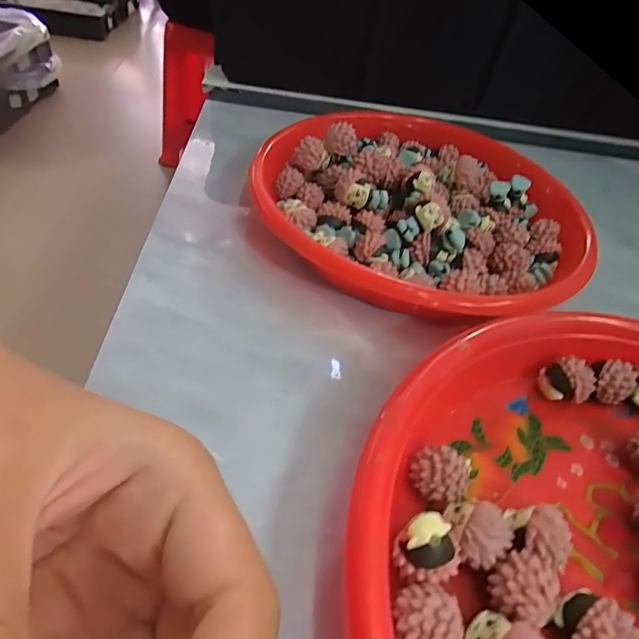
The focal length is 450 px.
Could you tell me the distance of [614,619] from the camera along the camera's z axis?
0.13m

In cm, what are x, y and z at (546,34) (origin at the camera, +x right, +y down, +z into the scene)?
(15.3, -19.3, 30.6)

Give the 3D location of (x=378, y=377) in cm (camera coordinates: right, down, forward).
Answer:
(2.6, 2.6, 19.9)

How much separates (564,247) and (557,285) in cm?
5.2

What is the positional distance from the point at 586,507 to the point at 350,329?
0.389 feet

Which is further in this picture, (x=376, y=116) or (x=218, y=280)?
(x=376, y=116)

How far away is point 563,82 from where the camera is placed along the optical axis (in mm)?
377

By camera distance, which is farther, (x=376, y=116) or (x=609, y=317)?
(x=376, y=116)

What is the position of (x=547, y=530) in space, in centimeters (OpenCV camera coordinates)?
(7.2, 6.7, 14.3)

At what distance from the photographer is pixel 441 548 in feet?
0.44

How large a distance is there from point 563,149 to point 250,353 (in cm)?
38.2

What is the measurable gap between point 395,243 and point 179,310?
0.385ft

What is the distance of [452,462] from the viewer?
15.2cm

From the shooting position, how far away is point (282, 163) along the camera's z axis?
0.28 m

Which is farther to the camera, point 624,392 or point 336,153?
point 336,153

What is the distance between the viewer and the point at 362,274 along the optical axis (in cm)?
20.4

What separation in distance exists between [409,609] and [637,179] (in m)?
0.44

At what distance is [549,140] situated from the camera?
0.42 meters

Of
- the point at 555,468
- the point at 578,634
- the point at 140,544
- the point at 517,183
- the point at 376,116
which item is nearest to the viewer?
the point at 140,544

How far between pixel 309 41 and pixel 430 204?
1.177ft

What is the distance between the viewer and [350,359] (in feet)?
0.68

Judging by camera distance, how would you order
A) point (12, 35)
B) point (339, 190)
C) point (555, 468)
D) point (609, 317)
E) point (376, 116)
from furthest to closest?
point (12, 35)
point (376, 116)
point (339, 190)
point (609, 317)
point (555, 468)

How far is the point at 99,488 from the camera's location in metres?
0.10
